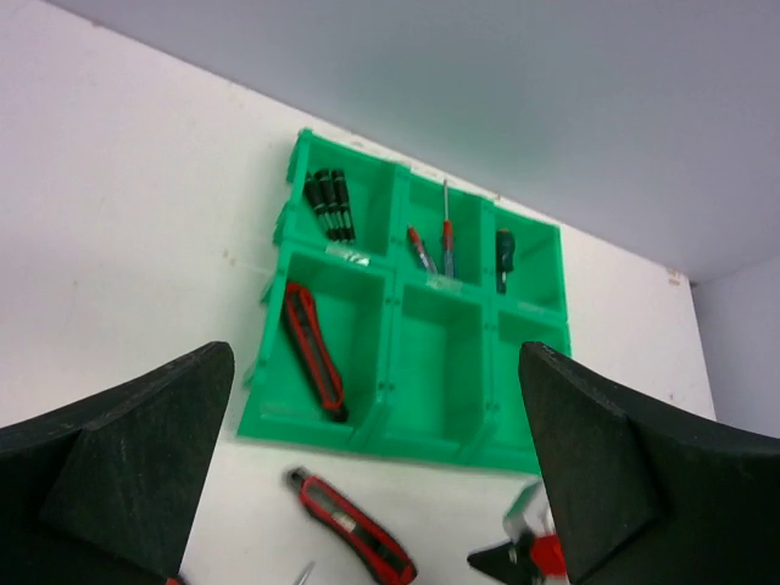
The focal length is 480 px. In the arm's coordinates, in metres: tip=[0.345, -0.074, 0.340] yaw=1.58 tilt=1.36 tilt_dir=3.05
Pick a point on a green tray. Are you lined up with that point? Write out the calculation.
Green tray: at (488, 449)
Spot straight below the gripper: (218, 467)
Gap right in the picture ≈ 0.264 m
Gap up in the picture ≈ 0.027 m
Picture right, in the arm's axes = (cos(yaw), sin(yaw)) = (cos(1.58), sin(1.58)) = (-0.009, 1.000)
Picture up, in the arm's axes = (-sin(yaw), cos(yaw)) = (-1.000, -0.009)
Move = gap right * picture right + gap up * picture up = 0.264 * (-0.009, 1.000) + 0.027 * (-1.000, -0.009) = (-0.029, 0.264) m
Goal = tip + move = (0.345, -0.074) + (-0.029, 0.264) = (0.316, 0.190) m
Distance to move = sqrt((-0.029)^2 + 0.264^2) = 0.266 m
Lined up (within 0.02 m)? 0.266 >= 0.02, so no
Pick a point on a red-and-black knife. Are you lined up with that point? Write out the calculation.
Red-and-black knife: at (313, 351)
Spot straight below the gripper: (218, 467)
Gap right in the picture ≈ 0.074 m
Gap up in the picture ≈ 0.114 m
Picture right, in the arm's axes = (cos(yaw), sin(yaw)) = (cos(1.58), sin(1.58)) = (-0.009, 1.000)
Picture up, in the arm's axes = (-sin(yaw), cos(yaw)) = (-1.000, -0.009)
Move = gap right * picture right + gap up * picture up = 0.074 * (-0.009, 1.000) + 0.114 * (-1.000, -0.009) = (-0.115, 0.073) m
Goal = tip + move = (0.345, -0.074) + (-0.115, 0.073) = (0.230, -0.001) m
Distance to move = sqrt((-0.115)^2 + 0.073^2) = 0.136 m
Lined up (within 0.02 m)? 0.136 >= 0.02, so no
